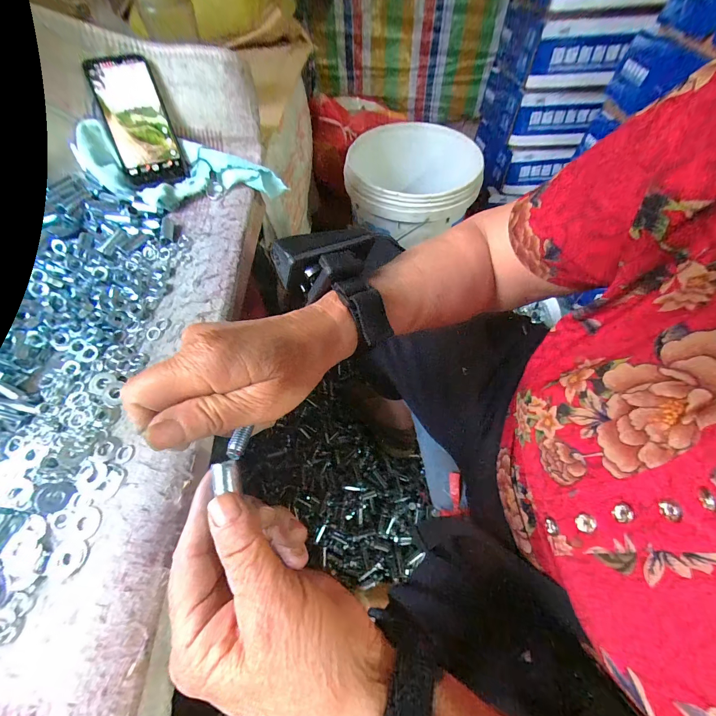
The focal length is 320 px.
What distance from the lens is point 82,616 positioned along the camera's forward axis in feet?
0.671

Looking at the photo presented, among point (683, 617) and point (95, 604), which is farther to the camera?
point (95, 604)

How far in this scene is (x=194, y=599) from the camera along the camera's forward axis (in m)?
0.139

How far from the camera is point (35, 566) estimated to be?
222 millimetres

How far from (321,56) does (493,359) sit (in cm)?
116.5

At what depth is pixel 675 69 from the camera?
0.546 meters

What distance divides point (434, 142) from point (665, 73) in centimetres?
42.8

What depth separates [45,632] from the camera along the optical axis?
0.206 m

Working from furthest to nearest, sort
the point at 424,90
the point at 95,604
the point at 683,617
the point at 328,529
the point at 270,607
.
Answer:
the point at 424,90 → the point at 328,529 → the point at 95,604 → the point at 683,617 → the point at 270,607

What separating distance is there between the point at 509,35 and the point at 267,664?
1.227 m

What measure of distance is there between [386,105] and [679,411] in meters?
1.266

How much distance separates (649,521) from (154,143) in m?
0.616

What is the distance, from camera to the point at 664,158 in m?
0.171

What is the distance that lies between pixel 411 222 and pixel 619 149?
1.696 feet

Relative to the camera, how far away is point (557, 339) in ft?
0.880

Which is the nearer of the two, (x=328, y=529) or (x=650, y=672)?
(x=650, y=672)

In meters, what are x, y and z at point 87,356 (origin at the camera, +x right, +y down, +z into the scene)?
(-0.257, -0.001, 0.301)

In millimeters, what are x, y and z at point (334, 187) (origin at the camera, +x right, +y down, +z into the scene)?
(-68, -495, 919)

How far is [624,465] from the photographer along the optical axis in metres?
0.205

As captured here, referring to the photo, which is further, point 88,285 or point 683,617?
point 88,285

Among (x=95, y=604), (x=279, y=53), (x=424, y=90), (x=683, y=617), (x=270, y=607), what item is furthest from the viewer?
(x=424, y=90)

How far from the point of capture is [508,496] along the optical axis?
11.30 inches

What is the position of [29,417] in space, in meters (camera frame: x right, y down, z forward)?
(-0.277, 0.050, 0.267)
